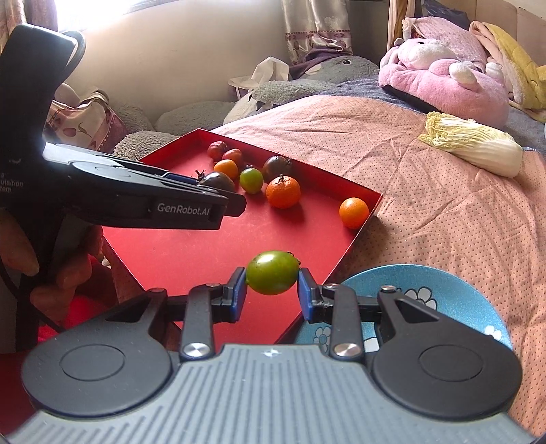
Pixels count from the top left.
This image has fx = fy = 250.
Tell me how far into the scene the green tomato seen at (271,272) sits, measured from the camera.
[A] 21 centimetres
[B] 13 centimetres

[B] 13 centimetres

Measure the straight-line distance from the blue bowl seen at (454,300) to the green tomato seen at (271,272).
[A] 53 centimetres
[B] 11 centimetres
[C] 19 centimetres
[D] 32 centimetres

[C] 19 centimetres

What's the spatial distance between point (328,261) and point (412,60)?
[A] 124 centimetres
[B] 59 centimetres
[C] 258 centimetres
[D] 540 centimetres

[B] 59 centimetres

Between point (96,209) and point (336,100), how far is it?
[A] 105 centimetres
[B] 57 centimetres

[B] 57 centimetres

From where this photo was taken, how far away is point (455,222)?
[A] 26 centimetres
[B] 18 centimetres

[A] 26 centimetres

